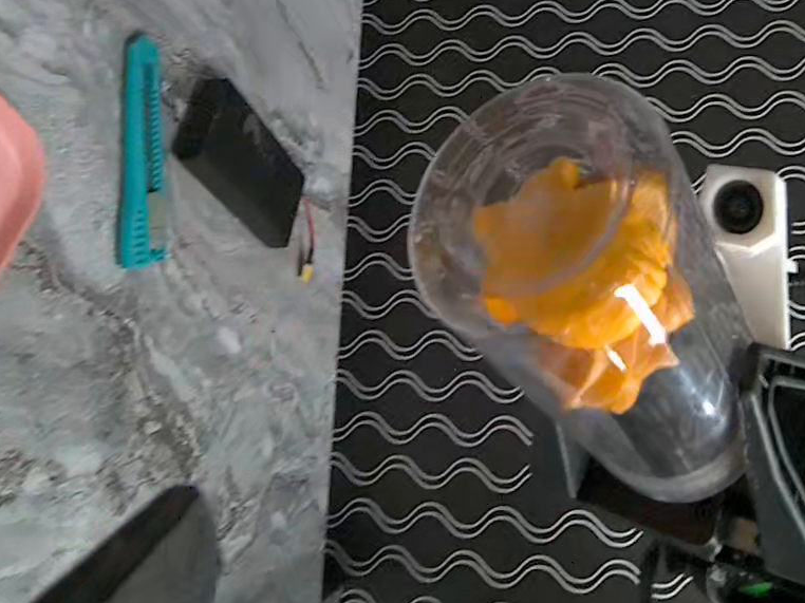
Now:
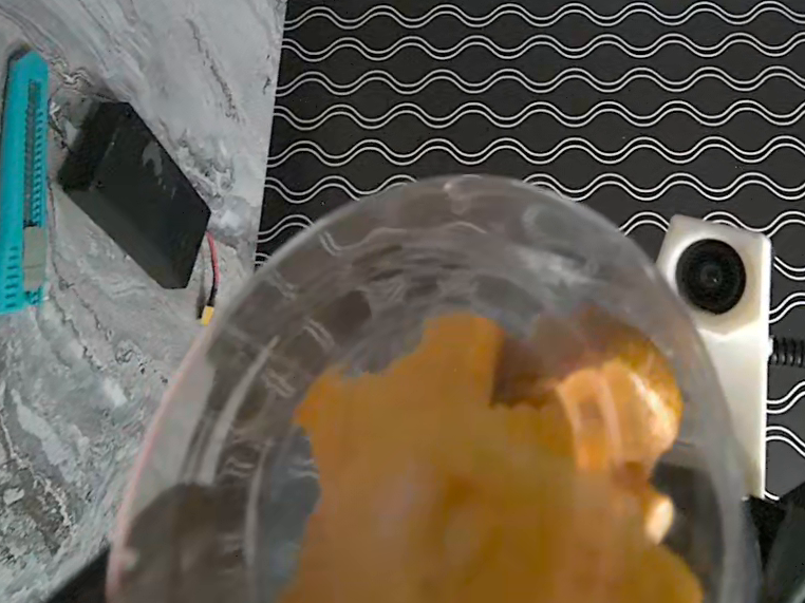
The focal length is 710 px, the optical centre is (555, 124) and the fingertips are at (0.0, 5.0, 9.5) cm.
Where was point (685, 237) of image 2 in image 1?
[720, 177]
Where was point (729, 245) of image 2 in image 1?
[750, 181]
